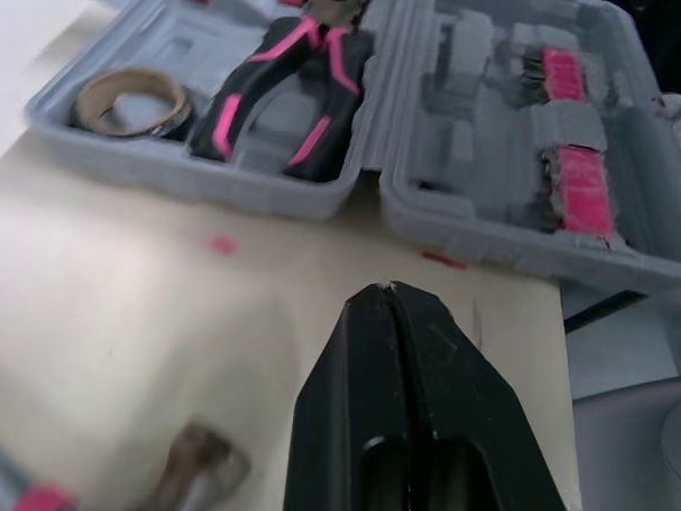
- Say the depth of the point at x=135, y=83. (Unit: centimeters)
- 17.8 centimeters
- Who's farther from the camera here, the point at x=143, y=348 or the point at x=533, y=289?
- The point at x=533, y=289
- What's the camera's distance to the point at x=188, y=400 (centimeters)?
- 12.5 centimeters
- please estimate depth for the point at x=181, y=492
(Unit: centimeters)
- 10.9 centimeters
